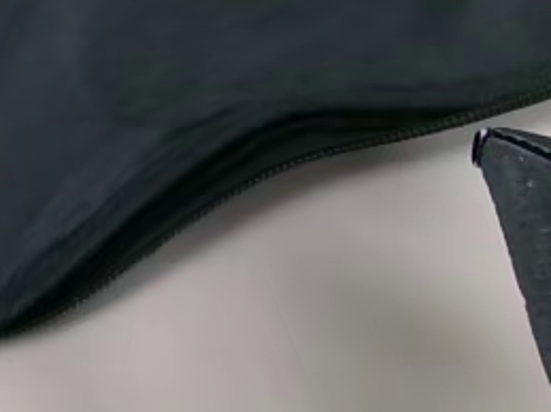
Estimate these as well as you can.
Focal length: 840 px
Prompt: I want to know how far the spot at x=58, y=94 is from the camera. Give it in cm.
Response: 19.9cm

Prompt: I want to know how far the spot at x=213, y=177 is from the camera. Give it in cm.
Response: 18.2cm

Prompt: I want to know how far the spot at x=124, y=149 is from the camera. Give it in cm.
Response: 18.7cm

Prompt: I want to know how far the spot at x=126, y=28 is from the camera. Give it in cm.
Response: 20.5cm

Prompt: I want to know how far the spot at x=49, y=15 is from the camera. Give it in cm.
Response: 21.0cm

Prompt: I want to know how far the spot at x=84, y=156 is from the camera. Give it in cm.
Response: 18.9cm

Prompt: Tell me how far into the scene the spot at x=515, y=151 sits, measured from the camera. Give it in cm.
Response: 10.4cm

